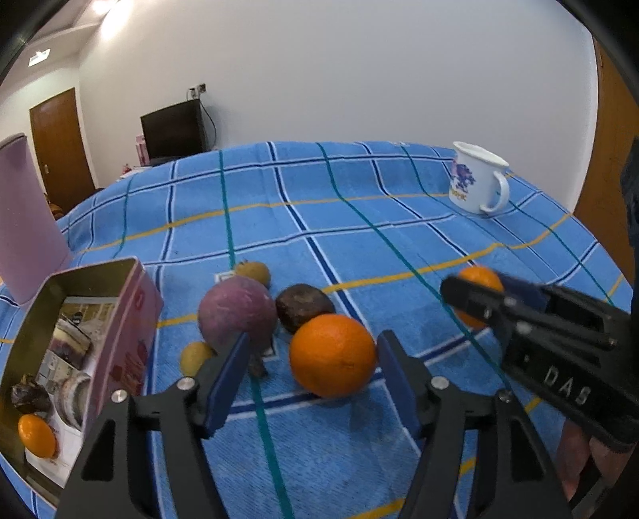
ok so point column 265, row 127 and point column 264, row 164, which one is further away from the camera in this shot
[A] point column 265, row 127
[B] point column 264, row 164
[A] point column 265, row 127
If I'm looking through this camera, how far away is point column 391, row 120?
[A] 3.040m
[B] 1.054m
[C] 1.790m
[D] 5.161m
[B] 1.054m
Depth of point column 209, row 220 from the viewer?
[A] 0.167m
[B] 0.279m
[B] 0.279m
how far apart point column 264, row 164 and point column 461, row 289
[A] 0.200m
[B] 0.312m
[B] 0.312m
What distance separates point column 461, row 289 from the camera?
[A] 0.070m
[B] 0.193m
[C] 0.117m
[C] 0.117m
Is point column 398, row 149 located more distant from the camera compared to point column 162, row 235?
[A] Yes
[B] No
[A] Yes
